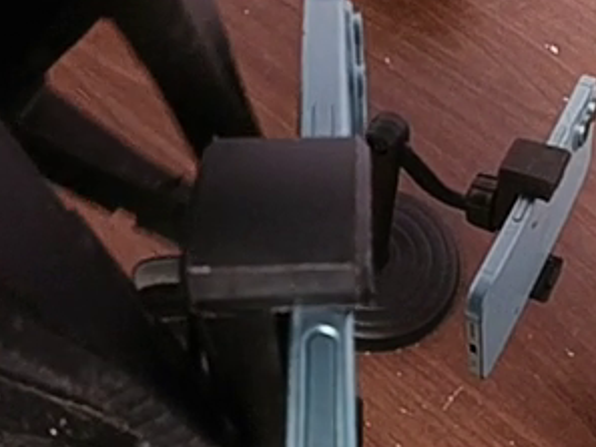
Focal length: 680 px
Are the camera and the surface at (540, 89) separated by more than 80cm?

No

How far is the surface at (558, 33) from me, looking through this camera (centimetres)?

54.3cm

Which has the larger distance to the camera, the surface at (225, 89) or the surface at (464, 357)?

The surface at (464, 357)

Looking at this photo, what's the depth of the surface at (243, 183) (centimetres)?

8.5cm

